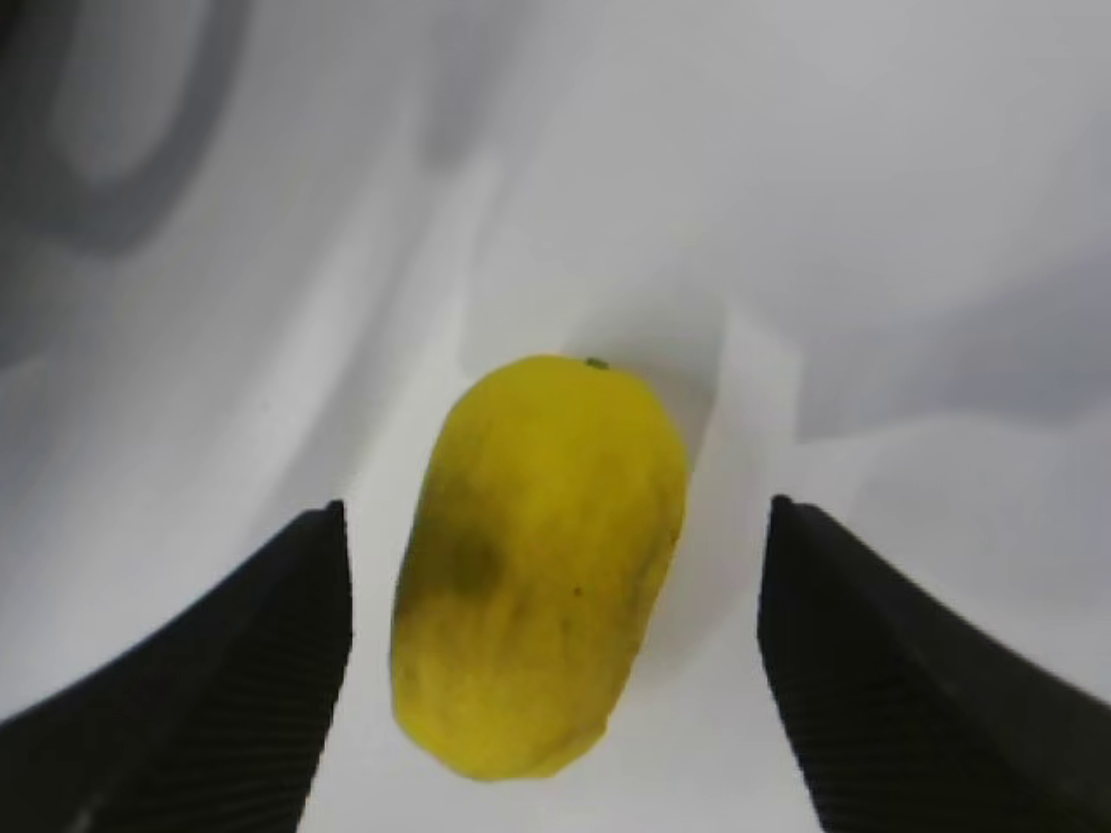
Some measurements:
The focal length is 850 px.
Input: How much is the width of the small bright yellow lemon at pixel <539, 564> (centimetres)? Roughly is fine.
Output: 4 cm
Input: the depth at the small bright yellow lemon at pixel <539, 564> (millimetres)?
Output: 112 mm
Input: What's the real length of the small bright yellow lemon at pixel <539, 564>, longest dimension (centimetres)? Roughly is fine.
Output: 6 cm
